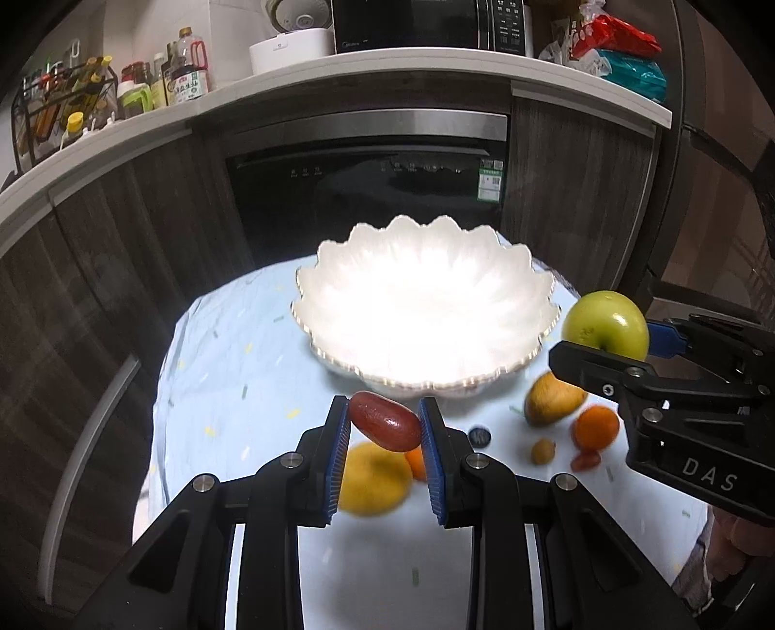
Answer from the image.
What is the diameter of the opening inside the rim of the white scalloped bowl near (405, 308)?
27.1 cm
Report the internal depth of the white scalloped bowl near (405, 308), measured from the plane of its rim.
6.2 cm
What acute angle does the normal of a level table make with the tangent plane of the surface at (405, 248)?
43°
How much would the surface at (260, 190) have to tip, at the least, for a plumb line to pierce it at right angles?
89°
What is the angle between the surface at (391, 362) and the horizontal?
5°
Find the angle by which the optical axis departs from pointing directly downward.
49°
